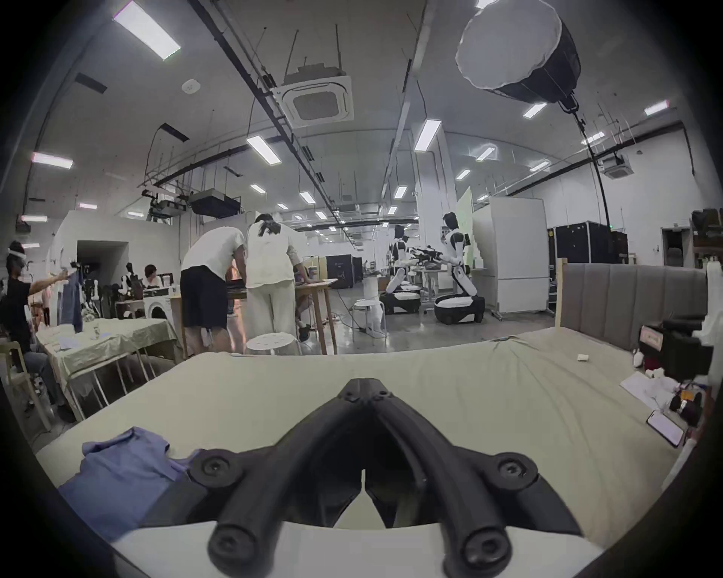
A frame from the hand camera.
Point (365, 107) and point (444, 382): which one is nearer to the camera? Point (444, 382).
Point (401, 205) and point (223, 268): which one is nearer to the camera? Point (223, 268).
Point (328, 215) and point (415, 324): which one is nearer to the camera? Point (415, 324).
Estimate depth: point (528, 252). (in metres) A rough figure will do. 2.5 m.
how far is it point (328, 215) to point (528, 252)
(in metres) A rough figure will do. 7.3 m.
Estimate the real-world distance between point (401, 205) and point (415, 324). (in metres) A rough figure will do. 6.2 m.
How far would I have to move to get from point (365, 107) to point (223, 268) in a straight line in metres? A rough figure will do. 5.1 m.
